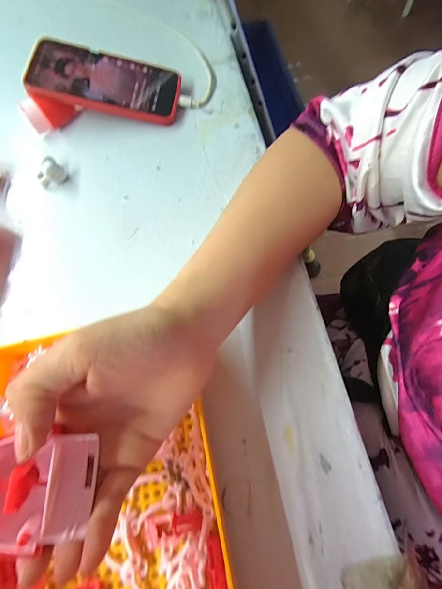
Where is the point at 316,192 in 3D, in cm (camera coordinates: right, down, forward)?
(7.5, -8.0, 23.4)

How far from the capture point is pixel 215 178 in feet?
1.052

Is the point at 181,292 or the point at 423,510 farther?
the point at 423,510

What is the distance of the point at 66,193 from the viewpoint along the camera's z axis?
1.057 feet

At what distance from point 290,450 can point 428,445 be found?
123 mm

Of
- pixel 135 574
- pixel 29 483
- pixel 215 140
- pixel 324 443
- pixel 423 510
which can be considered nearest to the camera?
pixel 29 483

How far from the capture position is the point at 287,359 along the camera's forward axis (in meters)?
0.244

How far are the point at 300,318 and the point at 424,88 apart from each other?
0.578 ft

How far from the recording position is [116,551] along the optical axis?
0.618ft

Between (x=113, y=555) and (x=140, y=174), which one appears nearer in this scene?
(x=113, y=555)

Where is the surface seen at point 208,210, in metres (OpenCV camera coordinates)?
(-0.013, -0.086, 0.304)

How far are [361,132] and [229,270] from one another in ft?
0.483

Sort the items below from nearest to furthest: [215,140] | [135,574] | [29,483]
[29,483] → [135,574] → [215,140]

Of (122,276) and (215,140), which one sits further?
(215,140)

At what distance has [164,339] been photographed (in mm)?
152

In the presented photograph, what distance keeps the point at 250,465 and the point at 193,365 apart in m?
0.103

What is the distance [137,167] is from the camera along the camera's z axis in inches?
12.82

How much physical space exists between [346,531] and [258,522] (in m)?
0.059

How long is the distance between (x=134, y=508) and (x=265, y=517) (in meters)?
0.088

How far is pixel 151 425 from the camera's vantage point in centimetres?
17.0

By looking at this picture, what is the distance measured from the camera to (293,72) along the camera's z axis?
145.7 cm

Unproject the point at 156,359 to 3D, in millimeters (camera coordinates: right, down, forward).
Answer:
(-33, 33, 152)

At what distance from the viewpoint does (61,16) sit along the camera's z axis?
1.704ft
